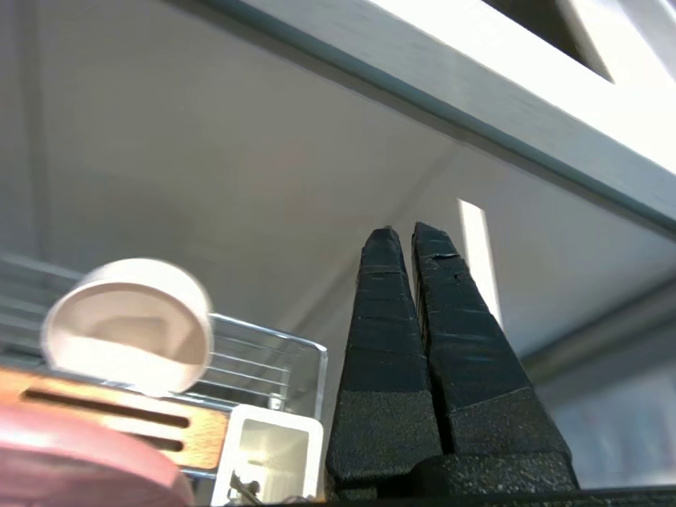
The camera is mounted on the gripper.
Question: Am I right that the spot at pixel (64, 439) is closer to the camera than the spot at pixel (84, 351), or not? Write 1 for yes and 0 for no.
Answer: 1

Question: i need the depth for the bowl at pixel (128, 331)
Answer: 375 millimeters

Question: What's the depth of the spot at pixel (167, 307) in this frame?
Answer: 363 millimeters

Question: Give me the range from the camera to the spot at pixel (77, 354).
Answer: 364 millimeters

